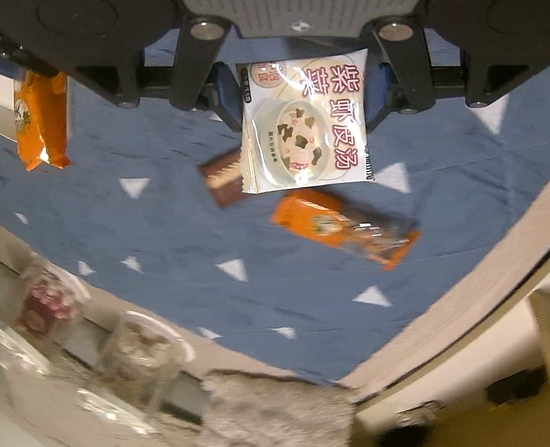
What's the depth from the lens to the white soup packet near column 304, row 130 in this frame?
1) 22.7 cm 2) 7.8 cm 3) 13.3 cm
3)
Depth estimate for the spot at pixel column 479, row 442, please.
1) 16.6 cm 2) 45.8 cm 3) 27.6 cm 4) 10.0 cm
2)
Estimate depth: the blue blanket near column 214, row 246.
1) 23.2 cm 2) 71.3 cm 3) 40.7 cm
3)
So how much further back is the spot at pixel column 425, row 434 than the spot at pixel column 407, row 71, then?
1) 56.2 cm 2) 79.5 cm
1)
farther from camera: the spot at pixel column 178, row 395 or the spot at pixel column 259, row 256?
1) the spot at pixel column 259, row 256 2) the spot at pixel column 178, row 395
2)
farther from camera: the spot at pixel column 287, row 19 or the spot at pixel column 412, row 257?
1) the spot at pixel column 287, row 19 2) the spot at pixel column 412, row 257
2)
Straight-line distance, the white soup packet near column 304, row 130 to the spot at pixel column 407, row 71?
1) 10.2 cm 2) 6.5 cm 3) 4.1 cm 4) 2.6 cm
2)
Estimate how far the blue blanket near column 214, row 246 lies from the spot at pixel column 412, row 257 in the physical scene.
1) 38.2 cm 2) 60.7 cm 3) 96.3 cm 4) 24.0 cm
4)
